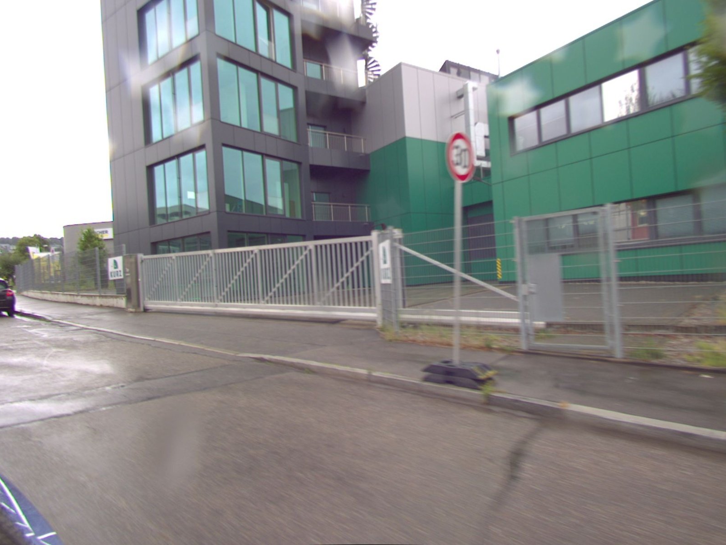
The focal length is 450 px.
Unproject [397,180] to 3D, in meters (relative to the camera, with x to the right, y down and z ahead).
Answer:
(2.02, -5.19, 26.16)

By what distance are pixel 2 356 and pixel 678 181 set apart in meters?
17.3

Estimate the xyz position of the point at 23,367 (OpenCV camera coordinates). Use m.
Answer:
(-5.74, 1.56, 7.73)

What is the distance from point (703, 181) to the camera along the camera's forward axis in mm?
12485

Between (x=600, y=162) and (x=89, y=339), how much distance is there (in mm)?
15949

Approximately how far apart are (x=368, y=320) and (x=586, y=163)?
9.88 metres

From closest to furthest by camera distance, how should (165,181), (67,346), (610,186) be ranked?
(67,346) < (610,186) < (165,181)

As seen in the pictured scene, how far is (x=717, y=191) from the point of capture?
12520 millimetres

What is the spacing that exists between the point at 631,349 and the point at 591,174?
10785 millimetres

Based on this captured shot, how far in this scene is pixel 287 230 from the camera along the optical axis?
24338mm

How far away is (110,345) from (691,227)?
1579 cm

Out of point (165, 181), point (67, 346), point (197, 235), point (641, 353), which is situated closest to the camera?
point (641, 353)

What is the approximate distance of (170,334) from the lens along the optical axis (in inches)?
449

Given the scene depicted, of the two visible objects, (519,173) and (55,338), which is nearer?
(55,338)

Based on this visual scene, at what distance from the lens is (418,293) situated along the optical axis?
8459 millimetres

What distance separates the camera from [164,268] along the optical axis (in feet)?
54.4

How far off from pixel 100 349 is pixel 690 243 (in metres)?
15.4

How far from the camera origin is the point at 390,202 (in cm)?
2687

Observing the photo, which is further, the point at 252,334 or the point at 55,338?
the point at 55,338

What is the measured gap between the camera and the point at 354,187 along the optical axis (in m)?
29.8

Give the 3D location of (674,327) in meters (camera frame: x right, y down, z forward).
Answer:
(5.24, 0.89, 7.55)

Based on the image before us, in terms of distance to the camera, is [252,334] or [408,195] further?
[408,195]

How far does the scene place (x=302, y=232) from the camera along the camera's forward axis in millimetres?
25235
